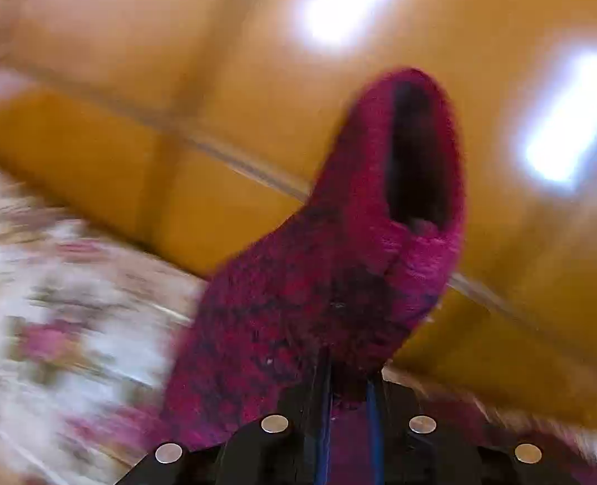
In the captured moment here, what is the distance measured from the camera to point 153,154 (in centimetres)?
38.5

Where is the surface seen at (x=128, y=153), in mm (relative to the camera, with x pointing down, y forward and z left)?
(-115, 388, 215)

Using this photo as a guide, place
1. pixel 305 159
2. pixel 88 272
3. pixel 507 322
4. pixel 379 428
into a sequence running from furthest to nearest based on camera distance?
pixel 507 322
pixel 305 159
pixel 88 272
pixel 379 428

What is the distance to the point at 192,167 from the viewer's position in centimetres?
38.7

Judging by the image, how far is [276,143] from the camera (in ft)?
1.180

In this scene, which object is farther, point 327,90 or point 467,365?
point 467,365

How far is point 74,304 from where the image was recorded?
0.862 feet

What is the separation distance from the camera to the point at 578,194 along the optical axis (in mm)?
312

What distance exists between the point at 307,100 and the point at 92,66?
28.4 cm

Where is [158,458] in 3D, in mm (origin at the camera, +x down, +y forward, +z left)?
(46, 61, 33)

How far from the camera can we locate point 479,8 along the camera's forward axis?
248mm

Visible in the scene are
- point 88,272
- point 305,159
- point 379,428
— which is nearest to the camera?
point 379,428

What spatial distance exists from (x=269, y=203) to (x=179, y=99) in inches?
6.36

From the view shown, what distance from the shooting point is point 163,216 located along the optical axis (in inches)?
16.63

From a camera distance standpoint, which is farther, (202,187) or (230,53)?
(202,187)

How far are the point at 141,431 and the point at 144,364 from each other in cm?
6.0

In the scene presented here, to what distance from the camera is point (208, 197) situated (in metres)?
0.402

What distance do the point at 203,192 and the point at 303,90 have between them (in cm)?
16.5

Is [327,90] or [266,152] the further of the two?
[266,152]

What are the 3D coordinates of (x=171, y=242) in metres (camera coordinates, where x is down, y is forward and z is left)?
(-0.003, 0.439, 0.170)

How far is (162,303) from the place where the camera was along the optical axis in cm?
31.4

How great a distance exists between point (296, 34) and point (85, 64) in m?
0.272

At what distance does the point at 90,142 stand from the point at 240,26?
9.60 inches
